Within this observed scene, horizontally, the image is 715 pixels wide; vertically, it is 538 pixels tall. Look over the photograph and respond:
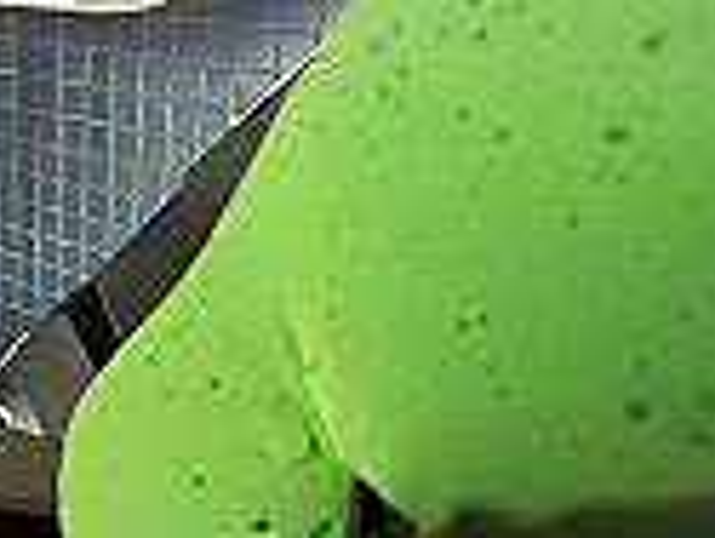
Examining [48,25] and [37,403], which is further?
[48,25]

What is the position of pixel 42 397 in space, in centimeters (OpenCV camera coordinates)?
(-34.2, 14.0, 51.2)

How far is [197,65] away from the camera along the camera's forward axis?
0.671 m

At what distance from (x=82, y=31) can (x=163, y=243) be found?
1.531 feet

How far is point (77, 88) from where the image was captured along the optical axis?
735 millimetres

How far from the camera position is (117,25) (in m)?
0.693

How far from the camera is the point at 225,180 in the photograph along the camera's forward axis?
1.232 feet

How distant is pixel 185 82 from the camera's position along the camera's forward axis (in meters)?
0.681

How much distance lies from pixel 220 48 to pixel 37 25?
1.095ft

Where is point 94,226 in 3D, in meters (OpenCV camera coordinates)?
(-0.430, -0.070, 0.780)

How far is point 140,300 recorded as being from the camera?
0.490m

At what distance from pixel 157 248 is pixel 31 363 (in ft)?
0.662

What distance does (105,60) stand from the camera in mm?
711

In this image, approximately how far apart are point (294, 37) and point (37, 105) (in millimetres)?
460

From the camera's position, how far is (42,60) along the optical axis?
74.2cm

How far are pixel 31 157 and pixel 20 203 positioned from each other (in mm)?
87

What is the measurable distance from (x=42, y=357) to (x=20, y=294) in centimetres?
46.6

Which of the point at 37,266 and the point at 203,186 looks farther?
the point at 37,266

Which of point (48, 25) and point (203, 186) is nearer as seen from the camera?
point (203, 186)

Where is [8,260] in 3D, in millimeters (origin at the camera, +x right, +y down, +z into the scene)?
(-635, -16, 854)

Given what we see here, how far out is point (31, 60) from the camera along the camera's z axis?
74.9cm

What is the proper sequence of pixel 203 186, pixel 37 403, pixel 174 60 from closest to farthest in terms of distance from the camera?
pixel 203 186
pixel 37 403
pixel 174 60

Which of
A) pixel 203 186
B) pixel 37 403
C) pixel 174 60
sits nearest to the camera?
pixel 203 186
